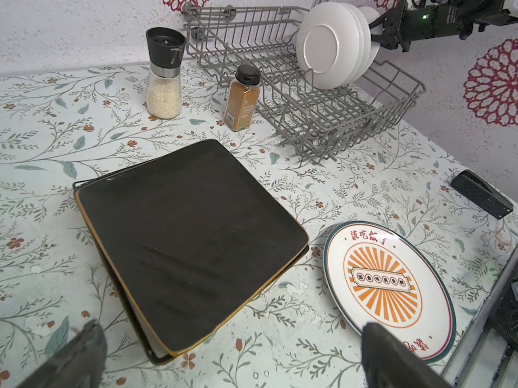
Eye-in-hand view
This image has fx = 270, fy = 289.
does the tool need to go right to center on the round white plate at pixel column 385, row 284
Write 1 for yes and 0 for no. 1
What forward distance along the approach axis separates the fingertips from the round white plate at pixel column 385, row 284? 21.0 centimeters
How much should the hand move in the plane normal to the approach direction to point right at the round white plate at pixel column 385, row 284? 20.7 centimeters right, 19.4 centimeters down
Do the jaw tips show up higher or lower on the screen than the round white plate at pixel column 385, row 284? lower
